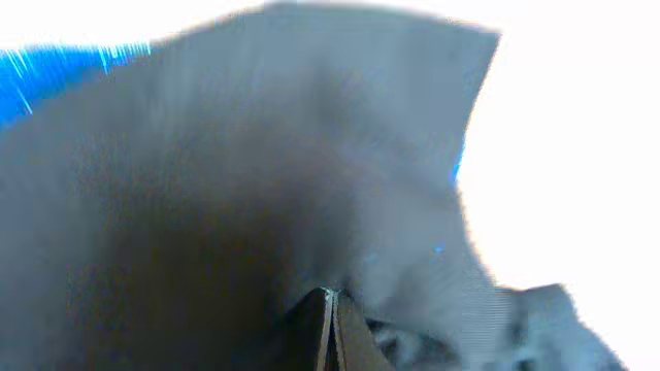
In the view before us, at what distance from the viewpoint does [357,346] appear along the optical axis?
62mm

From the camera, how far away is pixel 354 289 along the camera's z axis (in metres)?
0.150

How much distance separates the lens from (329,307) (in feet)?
0.266

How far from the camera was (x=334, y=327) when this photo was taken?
76mm
